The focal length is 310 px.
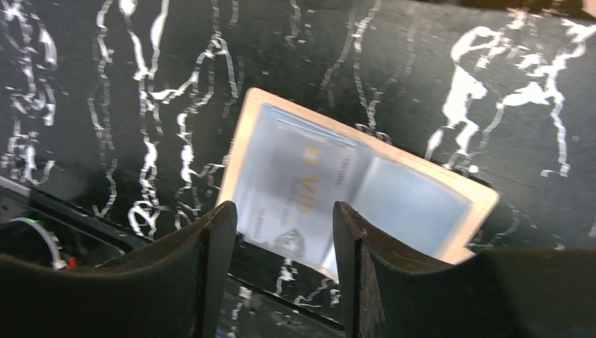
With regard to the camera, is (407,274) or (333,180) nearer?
(407,274)

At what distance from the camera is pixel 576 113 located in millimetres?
151

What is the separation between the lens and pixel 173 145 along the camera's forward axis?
0.751ft

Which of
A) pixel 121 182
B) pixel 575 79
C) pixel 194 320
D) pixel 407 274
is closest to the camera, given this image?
pixel 407 274

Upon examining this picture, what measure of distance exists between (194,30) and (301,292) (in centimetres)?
20.1

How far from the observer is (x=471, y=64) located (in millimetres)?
158

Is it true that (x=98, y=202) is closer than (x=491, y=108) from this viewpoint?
No

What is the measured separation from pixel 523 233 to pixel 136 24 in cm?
28.0

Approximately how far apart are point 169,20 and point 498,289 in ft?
0.75

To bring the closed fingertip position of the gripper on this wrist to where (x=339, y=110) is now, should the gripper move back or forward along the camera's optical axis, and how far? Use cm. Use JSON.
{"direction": "forward", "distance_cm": 3.6}

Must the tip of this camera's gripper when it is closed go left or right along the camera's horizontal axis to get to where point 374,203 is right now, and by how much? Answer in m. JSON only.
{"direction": "right", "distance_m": 0.055}

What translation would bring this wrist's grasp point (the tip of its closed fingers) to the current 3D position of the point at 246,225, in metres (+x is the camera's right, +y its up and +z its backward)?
(-0.030, -0.021, -0.074)

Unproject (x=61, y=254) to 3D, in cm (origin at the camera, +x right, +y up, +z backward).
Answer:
(-22.9, -7.9, -29.1)

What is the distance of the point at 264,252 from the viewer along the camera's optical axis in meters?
0.23

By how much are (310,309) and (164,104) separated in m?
0.19

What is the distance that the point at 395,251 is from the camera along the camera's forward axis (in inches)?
3.28

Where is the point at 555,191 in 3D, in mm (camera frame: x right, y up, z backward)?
(140, -11, -164)

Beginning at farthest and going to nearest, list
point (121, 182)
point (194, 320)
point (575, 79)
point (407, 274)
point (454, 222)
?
point (121, 182) → point (454, 222) → point (575, 79) → point (194, 320) → point (407, 274)

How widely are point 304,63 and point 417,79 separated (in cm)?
6.6

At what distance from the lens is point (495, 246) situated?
7.15 inches

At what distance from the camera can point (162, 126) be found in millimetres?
227

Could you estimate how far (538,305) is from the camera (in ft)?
0.10

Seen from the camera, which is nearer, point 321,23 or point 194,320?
point 194,320

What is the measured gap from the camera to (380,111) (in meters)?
0.18

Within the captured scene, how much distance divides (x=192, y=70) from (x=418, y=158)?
0.16 metres

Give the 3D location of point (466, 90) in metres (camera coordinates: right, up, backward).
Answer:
(0.090, 0.044, -0.162)

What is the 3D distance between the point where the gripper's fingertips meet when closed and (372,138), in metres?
0.07
